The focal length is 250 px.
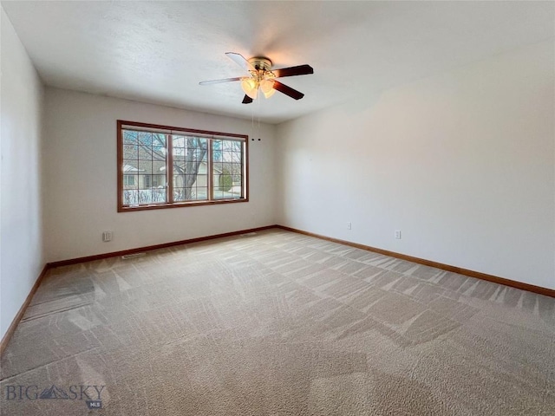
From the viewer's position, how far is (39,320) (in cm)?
213

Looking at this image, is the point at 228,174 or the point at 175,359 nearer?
the point at 175,359

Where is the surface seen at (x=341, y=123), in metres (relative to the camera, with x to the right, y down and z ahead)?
(1.15, -1.52, 4.41)

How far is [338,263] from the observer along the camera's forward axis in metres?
3.54

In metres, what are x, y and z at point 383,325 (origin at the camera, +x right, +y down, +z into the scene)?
(0.88, 0.98, 2.04)

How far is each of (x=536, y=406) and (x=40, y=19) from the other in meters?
4.30

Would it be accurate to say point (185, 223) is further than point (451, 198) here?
Yes

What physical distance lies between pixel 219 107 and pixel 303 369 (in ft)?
13.8

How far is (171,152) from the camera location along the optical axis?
4457 mm

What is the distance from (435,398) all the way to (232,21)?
299cm

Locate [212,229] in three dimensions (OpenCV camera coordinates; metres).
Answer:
(-1.32, 0.43, 5.02)

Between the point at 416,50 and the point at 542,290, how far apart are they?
111 inches

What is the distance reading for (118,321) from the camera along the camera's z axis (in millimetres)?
2107

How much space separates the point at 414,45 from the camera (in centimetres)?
246

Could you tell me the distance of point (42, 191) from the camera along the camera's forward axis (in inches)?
125

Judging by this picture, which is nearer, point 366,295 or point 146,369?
point 146,369

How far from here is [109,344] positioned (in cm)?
182

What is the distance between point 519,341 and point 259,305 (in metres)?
2.06

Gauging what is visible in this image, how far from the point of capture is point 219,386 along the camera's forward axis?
1.44 meters

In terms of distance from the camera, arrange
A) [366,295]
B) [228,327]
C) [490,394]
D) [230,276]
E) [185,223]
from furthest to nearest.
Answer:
[185,223] > [230,276] > [366,295] > [228,327] > [490,394]

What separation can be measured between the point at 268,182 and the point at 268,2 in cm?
414

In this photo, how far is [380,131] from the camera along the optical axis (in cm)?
385

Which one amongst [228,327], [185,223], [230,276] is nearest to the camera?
[228,327]
